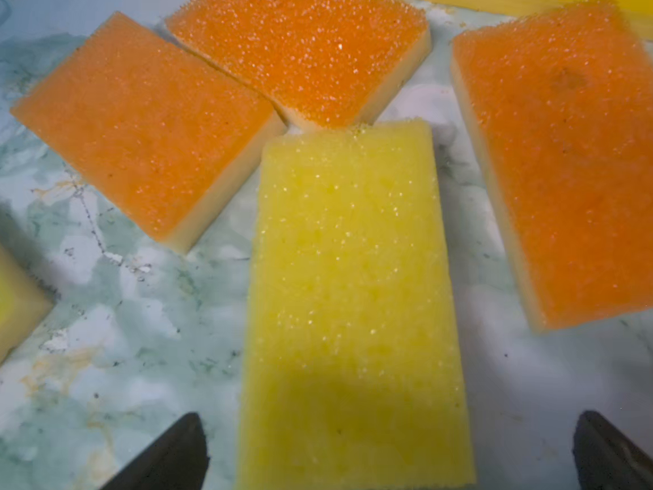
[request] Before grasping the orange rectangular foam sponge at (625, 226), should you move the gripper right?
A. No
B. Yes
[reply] B. Yes
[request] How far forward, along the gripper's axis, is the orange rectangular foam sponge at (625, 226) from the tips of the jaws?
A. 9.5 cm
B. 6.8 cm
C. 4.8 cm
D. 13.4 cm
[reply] C. 4.8 cm
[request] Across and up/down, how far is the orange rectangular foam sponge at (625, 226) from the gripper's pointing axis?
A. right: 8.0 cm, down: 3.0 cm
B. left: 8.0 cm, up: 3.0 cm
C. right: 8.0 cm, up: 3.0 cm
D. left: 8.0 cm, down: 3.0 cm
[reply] C. right: 8.0 cm, up: 3.0 cm
